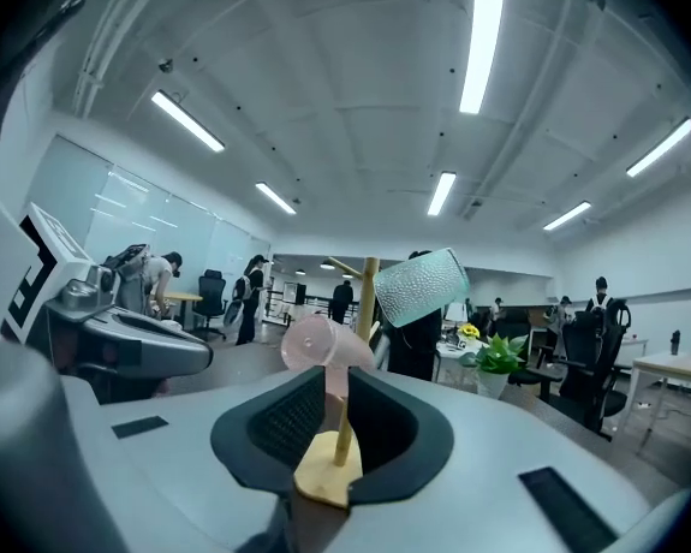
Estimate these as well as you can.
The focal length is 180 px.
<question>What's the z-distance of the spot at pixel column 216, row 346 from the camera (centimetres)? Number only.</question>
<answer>236.0</answer>
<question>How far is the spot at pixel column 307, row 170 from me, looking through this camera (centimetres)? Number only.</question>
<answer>361.5</answer>
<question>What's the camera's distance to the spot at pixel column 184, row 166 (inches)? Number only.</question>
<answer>88.5</answer>
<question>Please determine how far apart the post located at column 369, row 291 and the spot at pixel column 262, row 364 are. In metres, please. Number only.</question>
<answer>0.594</answer>
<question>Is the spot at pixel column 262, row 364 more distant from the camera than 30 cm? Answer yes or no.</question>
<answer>Yes</answer>
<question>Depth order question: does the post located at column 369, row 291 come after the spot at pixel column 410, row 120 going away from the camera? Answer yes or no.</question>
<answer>No</answer>
